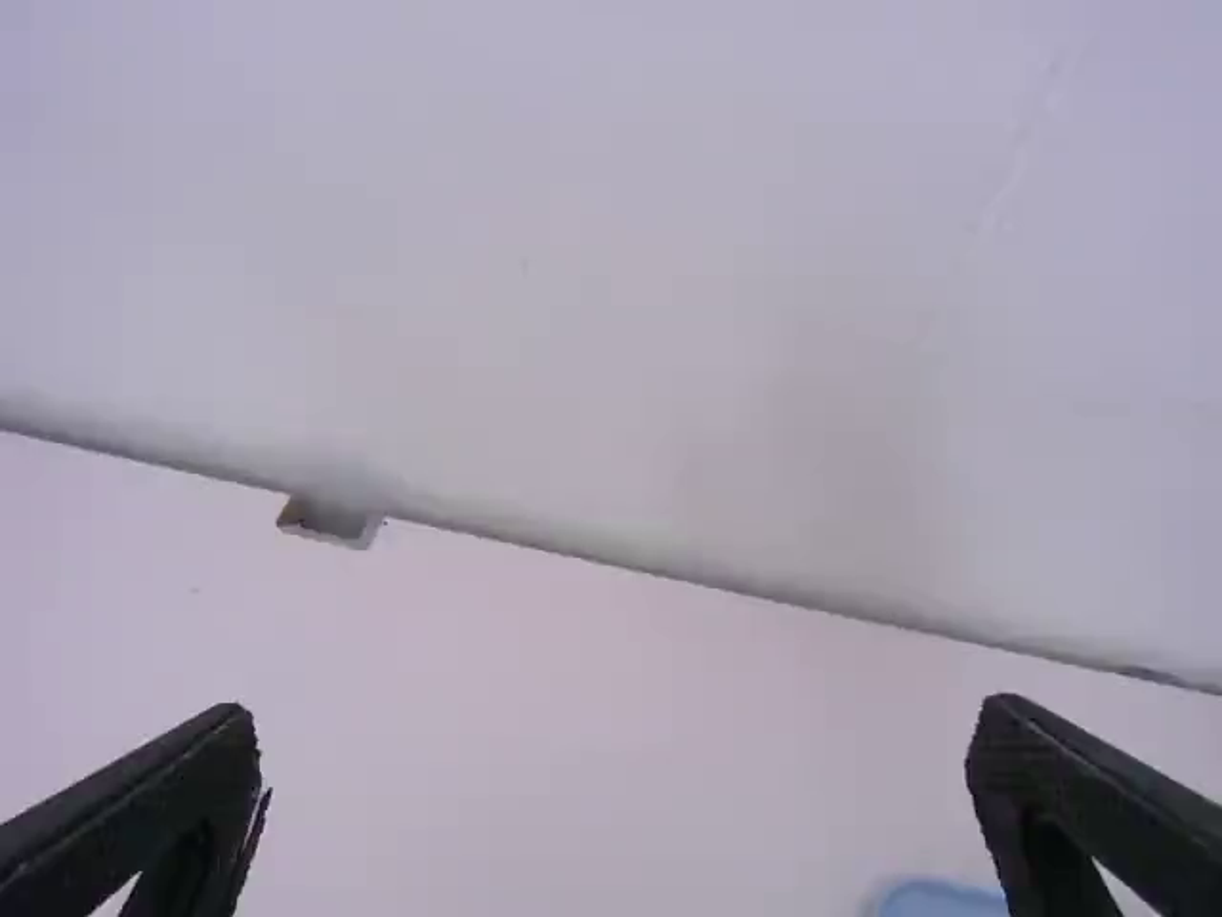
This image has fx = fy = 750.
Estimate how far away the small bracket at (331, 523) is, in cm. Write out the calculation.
Actual span ~ 6.8 cm
Edge pixels: (282, 511), (377, 534)
Span in the image = sqrt((377 - 282)**2 + (534 - 511)**2) = 98 px
Distance = focal length * actual span / span in the image = 750 * 6.8 / 98 = 52.0 cm
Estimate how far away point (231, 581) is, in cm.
46.4
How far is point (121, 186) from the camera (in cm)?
39.7
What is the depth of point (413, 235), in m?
0.388
